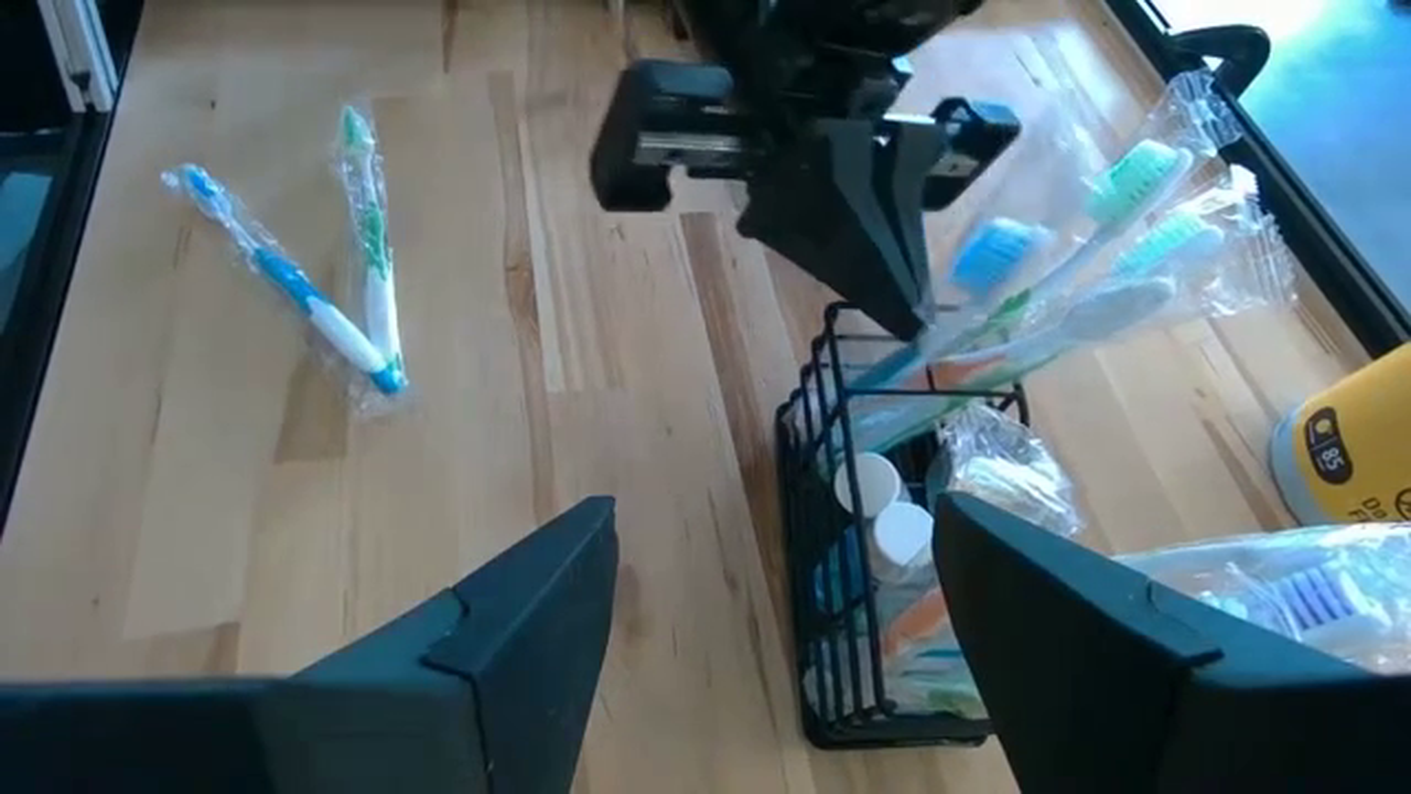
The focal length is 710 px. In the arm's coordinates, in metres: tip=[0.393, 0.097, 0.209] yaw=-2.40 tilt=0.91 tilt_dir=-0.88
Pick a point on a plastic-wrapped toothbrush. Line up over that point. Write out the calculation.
Plastic-wrapped toothbrush: at (360, 173)
Spot straight below the gripper: (718, 709)
Gap right in the picture ≈ -0.205 m
Gap up in the picture ≈ 0.276 m
Picture right, in the arm's axes = (cos(yaw), sin(yaw)) = (cos(-2.40), sin(-2.40)) = (-0.737, -0.675)
Picture up, in the arm's axes = (-sin(yaw), cos(yaw)) = (0.675, -0.737)
Move = gap right × picture right + gap up × picture up = -0.205 × (-0.737, -0.675) + 0.276 × (0.675, -0.737) = (0.337, -0.065) m
New position = tip + move = (0.393, 0.097) + (0.337, -0.065) = (0.730, 0.032) m
Length of the move = √(0.337² + (-0.065)²) = 0.343 m
Lined up before moving (within 0.02 m)? 0.343 ≥ 0.02, so no
